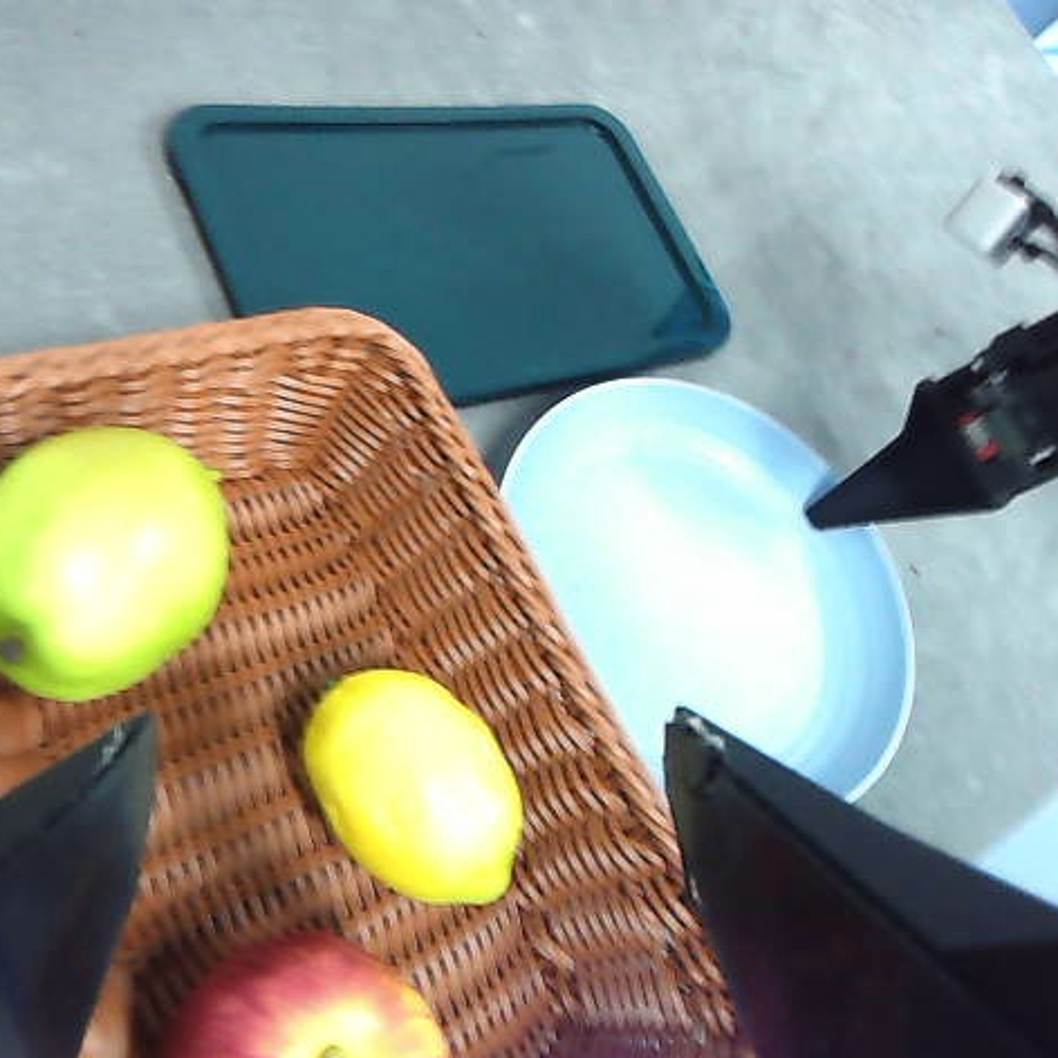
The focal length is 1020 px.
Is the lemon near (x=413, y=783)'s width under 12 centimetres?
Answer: yep
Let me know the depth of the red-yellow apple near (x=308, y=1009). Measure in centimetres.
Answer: approximately 27.1 centimetres
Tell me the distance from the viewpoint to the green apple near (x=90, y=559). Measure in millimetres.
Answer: approximately 274 millimetres
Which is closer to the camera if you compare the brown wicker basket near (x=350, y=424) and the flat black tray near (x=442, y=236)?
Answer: the brown wicker basket
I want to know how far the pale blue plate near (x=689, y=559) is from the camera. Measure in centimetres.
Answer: approximately 46.8 centimetres
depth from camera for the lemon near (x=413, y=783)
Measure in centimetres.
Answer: approximately 30.0 centimetres
